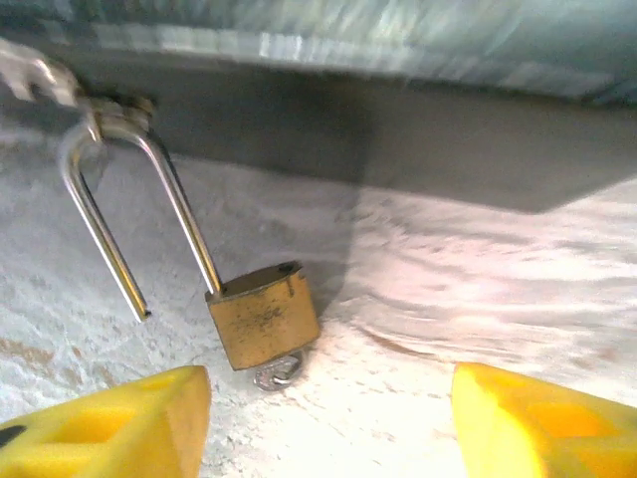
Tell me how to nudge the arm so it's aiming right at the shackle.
Left 2.2 inches and up 2.2 inches
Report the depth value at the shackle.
3.4 inches
